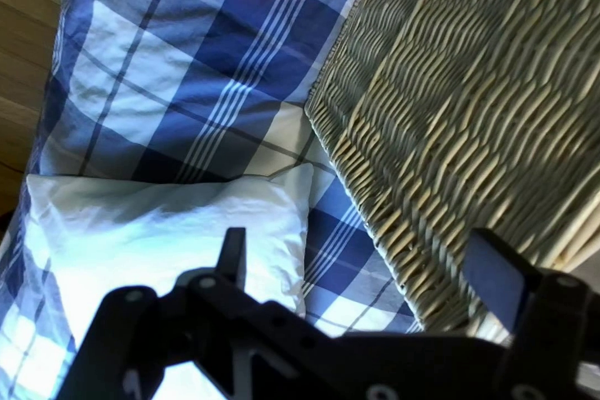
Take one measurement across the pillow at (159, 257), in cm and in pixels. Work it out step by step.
Actual size ≈ 47.7 cm
Endpoints: (37, 262), (303, 252)
Size in pixels = √((303 − 37)² + (262 − 252)²) = 266 px
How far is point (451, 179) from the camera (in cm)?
29.1
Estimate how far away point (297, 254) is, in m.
0.70
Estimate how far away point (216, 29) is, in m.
0.56
